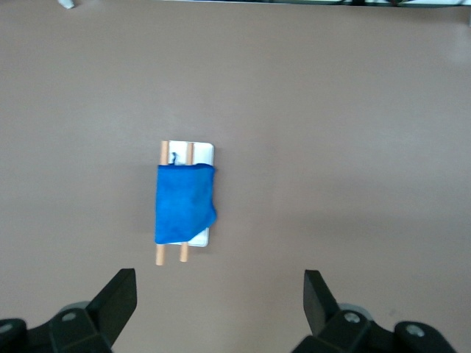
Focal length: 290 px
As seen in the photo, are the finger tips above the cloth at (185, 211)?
No.

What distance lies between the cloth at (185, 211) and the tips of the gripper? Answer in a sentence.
That's about 40 cm.

